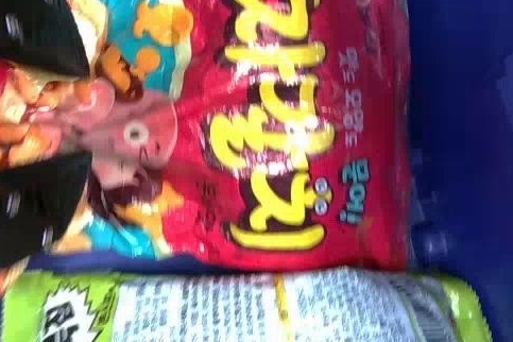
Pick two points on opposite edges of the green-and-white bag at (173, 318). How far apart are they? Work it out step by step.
True span: about 23.8 cm
Edge pixels: (0, 318), (484, 318)
Span in the image = 484 - 0 = 484 px
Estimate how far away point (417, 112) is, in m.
0.246
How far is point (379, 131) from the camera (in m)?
0.209
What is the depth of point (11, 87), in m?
0.187
